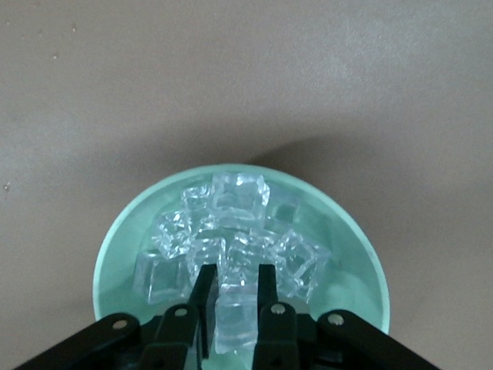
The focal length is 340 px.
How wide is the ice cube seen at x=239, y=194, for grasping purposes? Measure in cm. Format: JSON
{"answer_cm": 3}
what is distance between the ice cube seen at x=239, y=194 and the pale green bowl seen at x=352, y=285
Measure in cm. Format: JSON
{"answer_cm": 7}
